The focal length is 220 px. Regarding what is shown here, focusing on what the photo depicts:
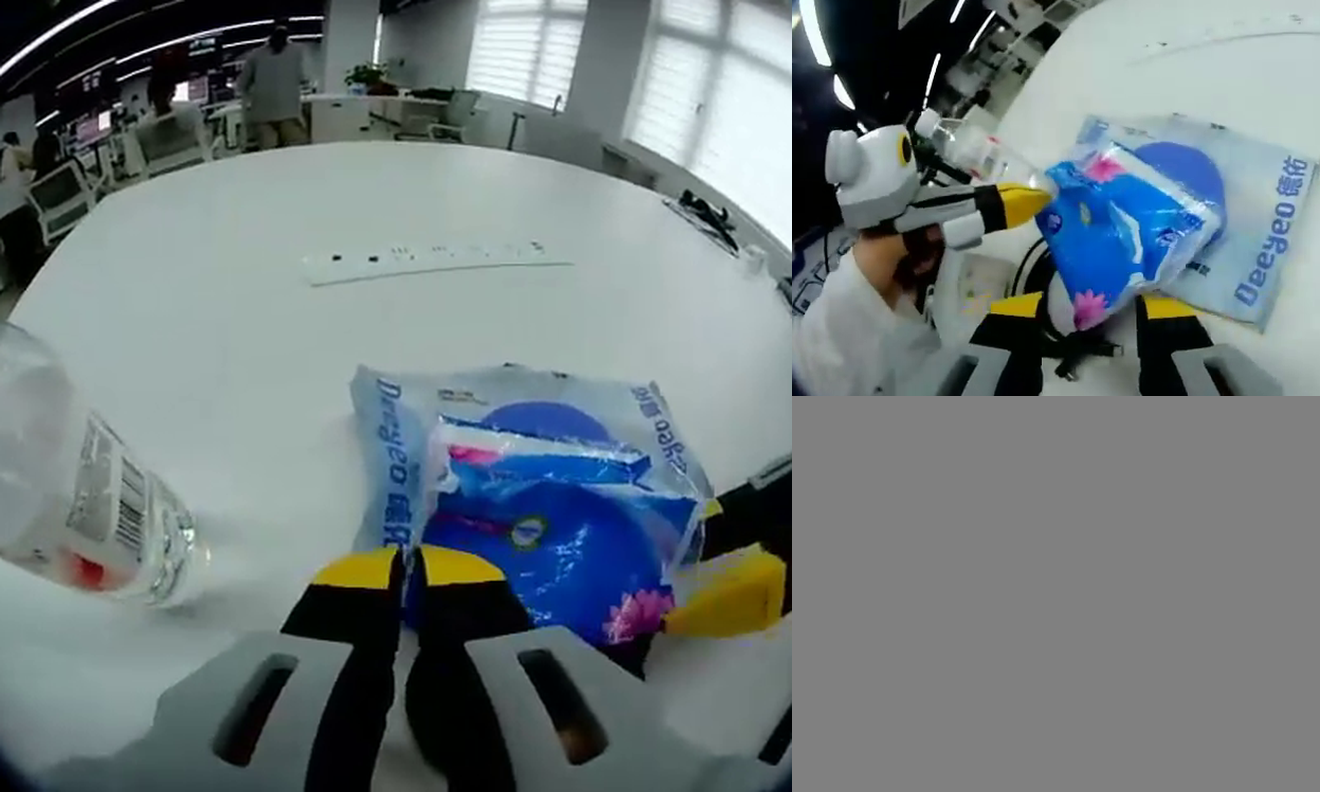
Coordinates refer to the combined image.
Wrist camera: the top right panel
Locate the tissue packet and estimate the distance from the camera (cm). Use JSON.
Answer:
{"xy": [1124, 227], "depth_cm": 12.8}

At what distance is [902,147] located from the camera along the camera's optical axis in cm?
13.9

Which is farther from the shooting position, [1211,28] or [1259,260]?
[1211,28]

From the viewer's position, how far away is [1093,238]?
0.485ft

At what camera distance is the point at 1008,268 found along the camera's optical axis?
25.3 cm

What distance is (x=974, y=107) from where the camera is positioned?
1.79 metres

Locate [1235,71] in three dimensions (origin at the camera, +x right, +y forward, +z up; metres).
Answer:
(0.164, 0.134, 0.120)

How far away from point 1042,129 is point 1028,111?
0.14 meters

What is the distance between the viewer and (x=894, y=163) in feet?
0.42

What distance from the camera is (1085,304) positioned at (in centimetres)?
13.4

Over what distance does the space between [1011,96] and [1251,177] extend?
182.59 inches

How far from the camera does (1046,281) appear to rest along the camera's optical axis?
0.674 ft

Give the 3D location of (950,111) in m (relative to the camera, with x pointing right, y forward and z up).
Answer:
(-2.439, 4.423, 1.900)

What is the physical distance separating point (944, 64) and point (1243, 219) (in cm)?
544.7

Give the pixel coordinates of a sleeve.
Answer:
(827, 337)

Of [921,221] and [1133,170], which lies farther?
[1133,170]

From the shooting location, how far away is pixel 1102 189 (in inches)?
6.01

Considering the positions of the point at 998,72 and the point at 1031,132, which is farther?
the point at 998,72

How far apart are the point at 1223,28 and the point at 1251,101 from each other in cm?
14.4
